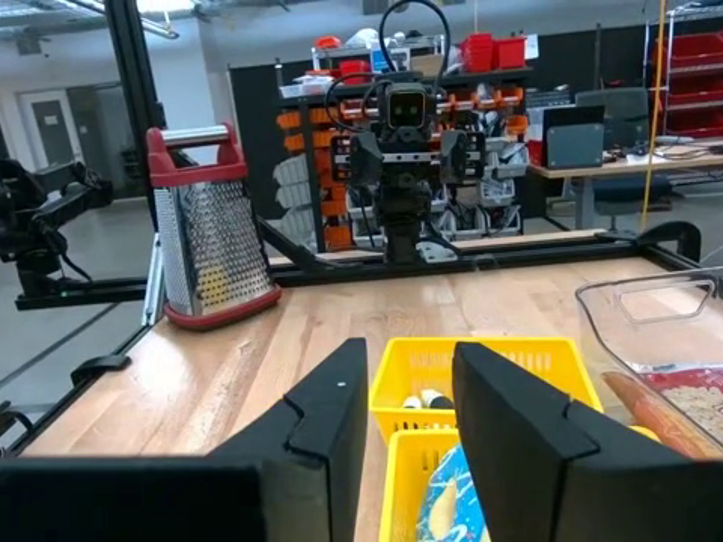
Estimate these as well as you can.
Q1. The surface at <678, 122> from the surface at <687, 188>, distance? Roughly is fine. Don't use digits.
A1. forty-nine centimetres

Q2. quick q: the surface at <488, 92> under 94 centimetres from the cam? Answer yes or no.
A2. no

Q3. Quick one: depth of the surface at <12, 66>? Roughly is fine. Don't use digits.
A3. four hundred forty-two centimetres

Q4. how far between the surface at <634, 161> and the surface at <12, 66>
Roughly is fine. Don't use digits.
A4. five hundred seven centimetres

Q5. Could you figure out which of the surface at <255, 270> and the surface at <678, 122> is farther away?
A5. the surface at <678, 122>

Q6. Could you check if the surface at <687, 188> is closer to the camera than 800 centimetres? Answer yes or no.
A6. yes

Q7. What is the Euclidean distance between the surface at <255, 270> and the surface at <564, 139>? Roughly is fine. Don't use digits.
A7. one hundred eighty-five centimetres

